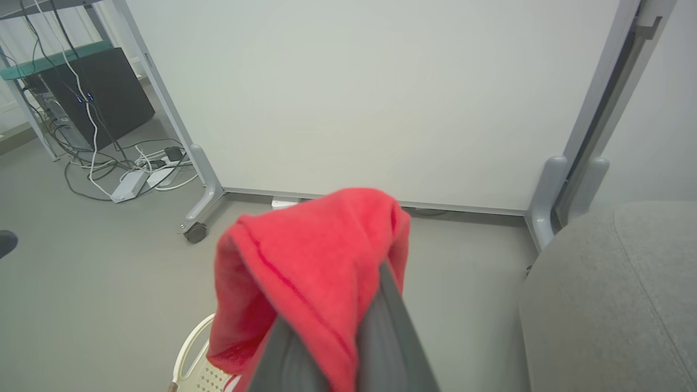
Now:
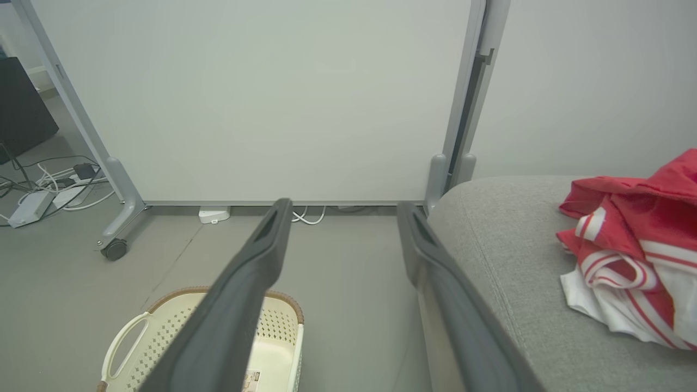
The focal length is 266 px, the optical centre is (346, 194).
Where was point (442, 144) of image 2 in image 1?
[564, 144]
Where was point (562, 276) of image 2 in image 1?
out of view
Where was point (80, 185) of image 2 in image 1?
[170, 166]
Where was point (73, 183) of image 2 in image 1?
[164, 164]
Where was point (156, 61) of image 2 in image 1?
[236, 47]
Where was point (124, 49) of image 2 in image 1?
[206, 34]
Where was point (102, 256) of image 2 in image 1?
[184, 238]
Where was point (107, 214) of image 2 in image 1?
[191, 196]
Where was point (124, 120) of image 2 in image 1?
[206, 108]
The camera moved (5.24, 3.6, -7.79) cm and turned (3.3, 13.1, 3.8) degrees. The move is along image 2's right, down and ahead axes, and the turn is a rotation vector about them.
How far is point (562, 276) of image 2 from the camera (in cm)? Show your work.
In image 1: out of view, so can't triangulate
Depth by eye ~ 26.1 cm
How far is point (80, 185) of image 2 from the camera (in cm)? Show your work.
In image 1: (170, 166)
Lens distortion: too large to triangulate
Depth by eye ~ 105.3 cm
